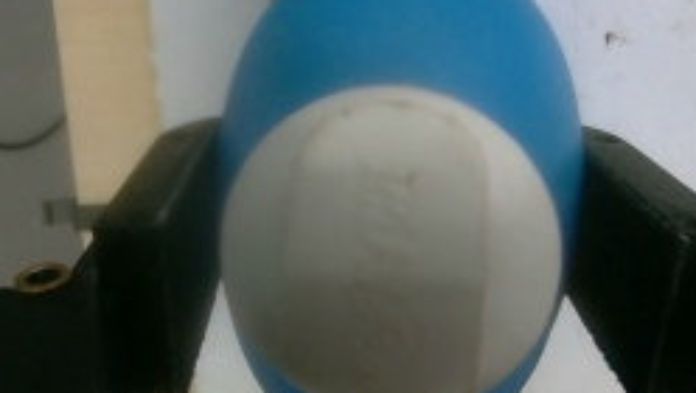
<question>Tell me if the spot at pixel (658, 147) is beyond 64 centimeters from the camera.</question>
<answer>no</answer>
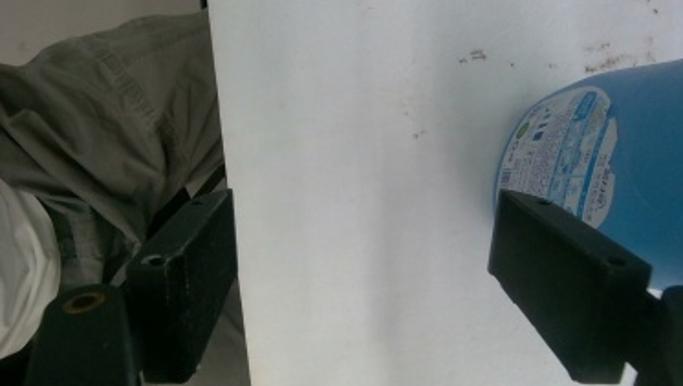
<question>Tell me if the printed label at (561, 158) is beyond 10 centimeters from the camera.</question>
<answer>yes</answer>
